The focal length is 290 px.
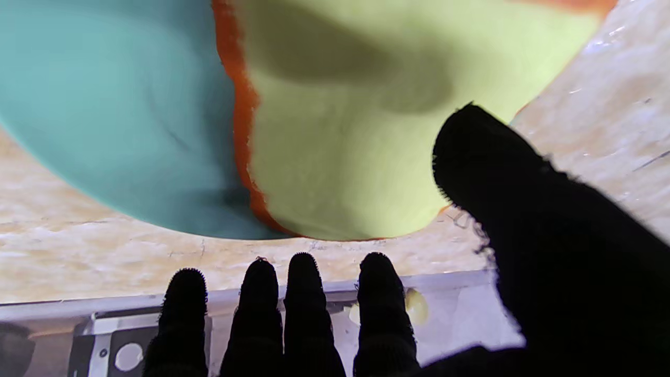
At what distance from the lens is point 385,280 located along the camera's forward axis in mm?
117

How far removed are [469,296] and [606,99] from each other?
0.34 metres

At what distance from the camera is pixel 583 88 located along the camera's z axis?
15.6 cm

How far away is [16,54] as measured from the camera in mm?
73

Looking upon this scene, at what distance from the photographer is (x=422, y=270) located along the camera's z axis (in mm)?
395

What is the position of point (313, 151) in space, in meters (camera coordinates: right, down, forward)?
(-0.010, -0.016, 0.124)

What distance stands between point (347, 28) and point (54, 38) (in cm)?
8.1

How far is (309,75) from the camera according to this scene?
9.6cm

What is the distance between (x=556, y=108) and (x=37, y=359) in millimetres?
403

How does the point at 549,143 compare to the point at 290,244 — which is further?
the point at 290,244

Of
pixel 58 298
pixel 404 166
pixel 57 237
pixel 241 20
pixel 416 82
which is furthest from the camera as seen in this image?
pixel 58 298

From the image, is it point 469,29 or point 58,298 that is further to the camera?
point 58,298

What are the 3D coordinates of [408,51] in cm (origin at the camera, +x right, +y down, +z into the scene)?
(2.4, -4.4, 9.4)

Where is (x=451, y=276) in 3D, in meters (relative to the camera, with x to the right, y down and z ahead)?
(0.177, 0.134, 0.445)

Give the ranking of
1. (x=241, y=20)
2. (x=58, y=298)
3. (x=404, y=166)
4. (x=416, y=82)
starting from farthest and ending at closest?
1. (x=58, y=298)
2. (x=404, y=166)
3. (x=416, y=82)
4. (x=241, y=20)

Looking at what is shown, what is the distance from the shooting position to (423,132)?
0.394ft

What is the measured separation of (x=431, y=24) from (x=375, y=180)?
0.229 ft

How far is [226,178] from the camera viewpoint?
13.7 centimetres

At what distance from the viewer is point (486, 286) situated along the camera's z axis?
456 mm

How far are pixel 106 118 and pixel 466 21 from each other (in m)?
0.12

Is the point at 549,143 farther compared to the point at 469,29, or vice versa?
the point at 549,143

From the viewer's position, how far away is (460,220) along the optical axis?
277 millimetres

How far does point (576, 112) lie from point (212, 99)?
198mm
